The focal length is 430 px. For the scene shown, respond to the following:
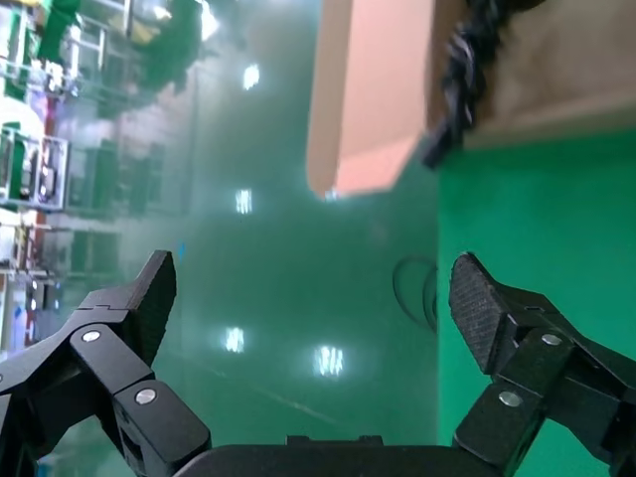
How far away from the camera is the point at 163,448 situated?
0.07 metres

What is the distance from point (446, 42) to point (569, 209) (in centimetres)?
16.9

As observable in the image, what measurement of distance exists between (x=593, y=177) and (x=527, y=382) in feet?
0.89

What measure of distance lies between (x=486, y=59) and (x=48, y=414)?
1.281ft

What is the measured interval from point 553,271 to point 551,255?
0.038ft

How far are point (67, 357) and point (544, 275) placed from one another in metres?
0.32

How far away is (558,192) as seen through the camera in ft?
1.07

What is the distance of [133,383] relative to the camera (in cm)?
8.7

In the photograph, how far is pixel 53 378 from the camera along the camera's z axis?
9.4cm

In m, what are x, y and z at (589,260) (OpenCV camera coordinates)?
(0.186, 0.015, 0.309)

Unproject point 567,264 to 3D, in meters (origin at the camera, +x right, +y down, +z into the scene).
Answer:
(0.177, 0.019, 0.319)

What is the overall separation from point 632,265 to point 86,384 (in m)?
0.32

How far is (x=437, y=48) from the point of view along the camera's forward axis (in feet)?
1.22

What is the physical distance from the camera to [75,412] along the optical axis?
3.85 inches

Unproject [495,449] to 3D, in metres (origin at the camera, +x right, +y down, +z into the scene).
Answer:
(0.030, 0.036, 0.076)

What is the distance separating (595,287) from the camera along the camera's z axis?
0.30 meters

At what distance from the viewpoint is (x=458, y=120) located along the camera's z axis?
36.1 cm

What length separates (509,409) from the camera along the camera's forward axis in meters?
0.09
